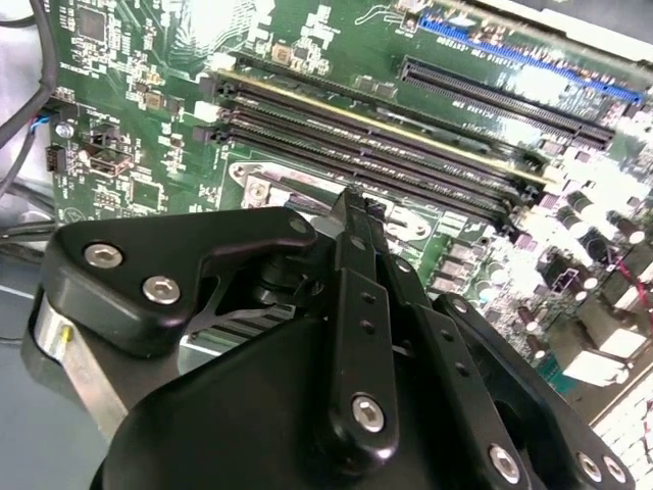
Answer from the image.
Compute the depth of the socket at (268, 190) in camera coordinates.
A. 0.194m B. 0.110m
A. 0.194m
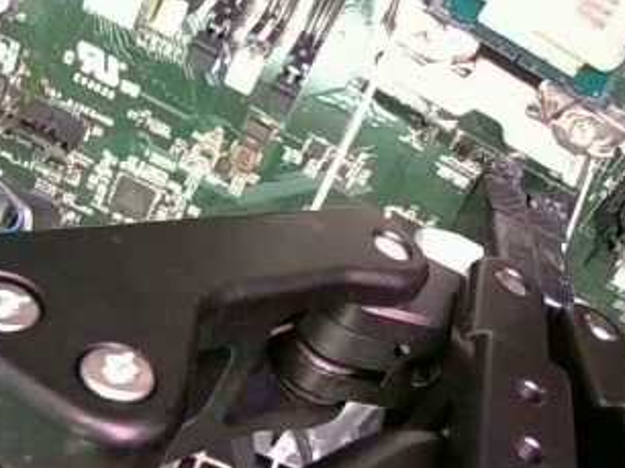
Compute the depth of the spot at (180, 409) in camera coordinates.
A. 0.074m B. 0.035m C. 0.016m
A. 0.074m
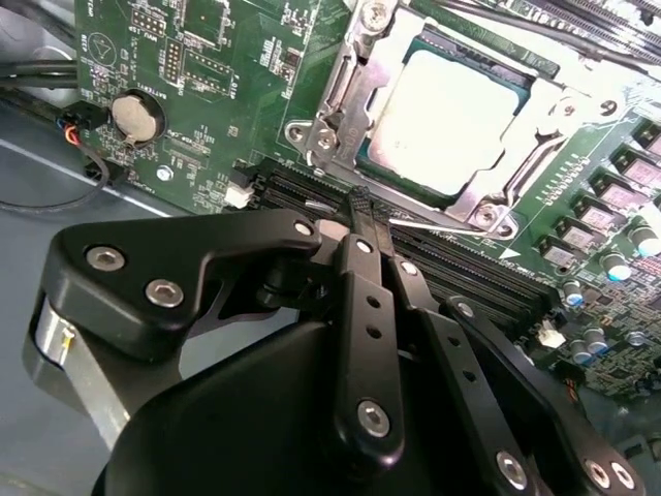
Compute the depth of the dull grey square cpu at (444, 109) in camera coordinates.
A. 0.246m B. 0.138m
B. 0.138m
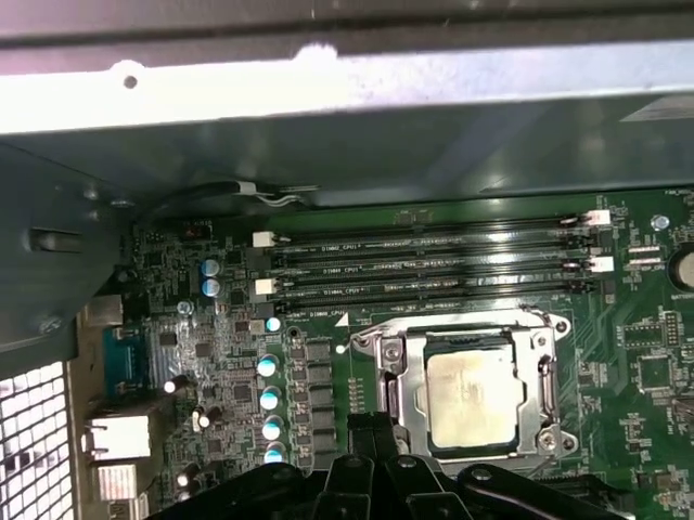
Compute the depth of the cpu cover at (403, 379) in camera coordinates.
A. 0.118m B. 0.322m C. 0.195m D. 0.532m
C. 0.195m
